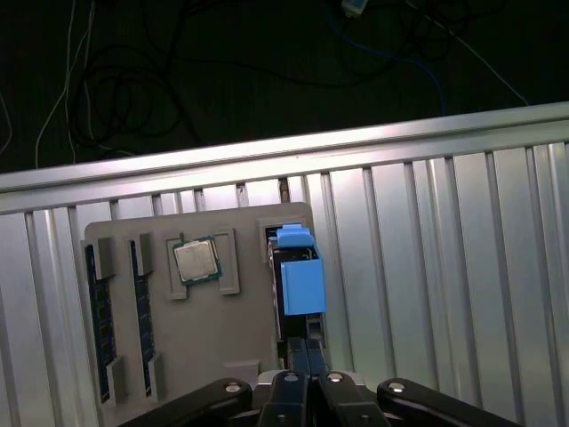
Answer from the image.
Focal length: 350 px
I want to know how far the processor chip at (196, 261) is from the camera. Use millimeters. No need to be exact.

Roughly 309 mm.

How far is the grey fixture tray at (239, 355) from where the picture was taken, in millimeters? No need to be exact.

Approximately 324 mm.

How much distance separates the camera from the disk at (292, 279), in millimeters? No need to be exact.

Maybe 172 mm.

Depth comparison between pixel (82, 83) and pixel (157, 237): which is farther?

Pixel (82, 83) is further.

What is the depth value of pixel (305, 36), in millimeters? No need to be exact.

Close to 1120 mm.

